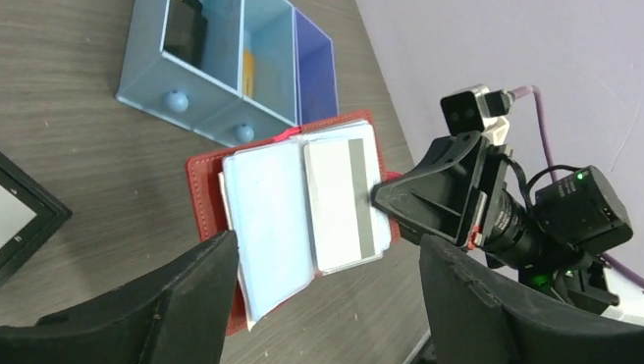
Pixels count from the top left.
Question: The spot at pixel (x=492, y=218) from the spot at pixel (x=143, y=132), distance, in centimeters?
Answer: 30.1

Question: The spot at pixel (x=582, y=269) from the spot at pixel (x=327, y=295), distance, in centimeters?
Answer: 26.7

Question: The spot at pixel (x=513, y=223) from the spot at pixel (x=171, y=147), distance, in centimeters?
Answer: 31.2

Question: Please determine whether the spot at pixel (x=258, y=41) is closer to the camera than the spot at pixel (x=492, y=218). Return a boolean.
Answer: false

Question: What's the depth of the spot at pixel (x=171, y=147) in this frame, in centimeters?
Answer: 38.6

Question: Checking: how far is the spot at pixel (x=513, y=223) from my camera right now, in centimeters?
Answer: 36.5

